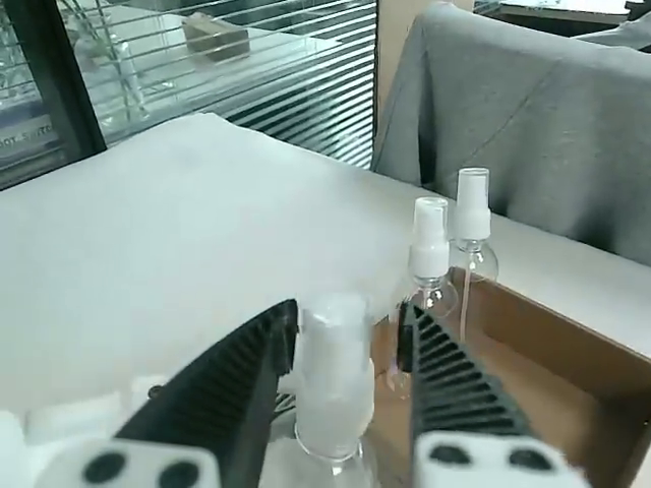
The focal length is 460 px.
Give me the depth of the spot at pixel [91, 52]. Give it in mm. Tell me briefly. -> Estimated at 672 mm.
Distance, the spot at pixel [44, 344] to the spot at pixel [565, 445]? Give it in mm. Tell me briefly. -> The distance is about 387 mm.
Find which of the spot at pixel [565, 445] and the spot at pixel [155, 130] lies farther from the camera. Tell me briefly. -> The spot at pixel [155, 130] is further away.
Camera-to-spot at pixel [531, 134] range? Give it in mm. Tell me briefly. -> About 438 mm.
